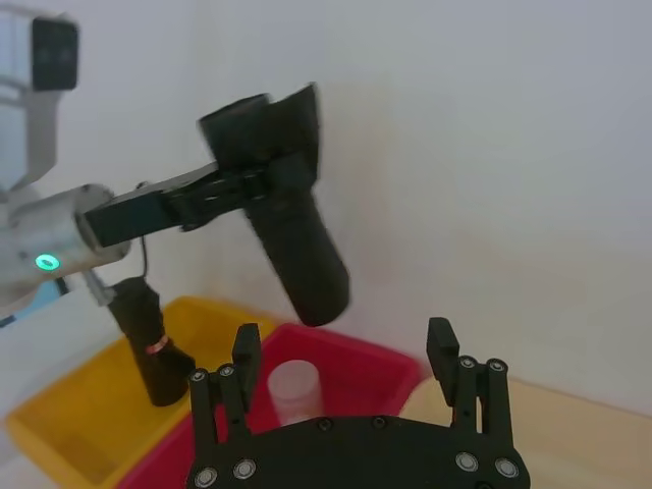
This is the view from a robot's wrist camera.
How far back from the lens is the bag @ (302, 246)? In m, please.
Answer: That's 0.26 metres.
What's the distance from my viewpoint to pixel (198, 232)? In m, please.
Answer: It's about 0.54 metres away.
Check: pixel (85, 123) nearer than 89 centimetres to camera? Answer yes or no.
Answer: yes
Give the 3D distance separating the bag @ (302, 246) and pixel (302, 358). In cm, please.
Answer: About 27 centimetres.
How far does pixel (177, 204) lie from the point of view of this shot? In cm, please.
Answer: Its depth is about 23 centimetres.
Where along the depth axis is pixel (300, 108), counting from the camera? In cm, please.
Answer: Estimated at 22 centimetres.
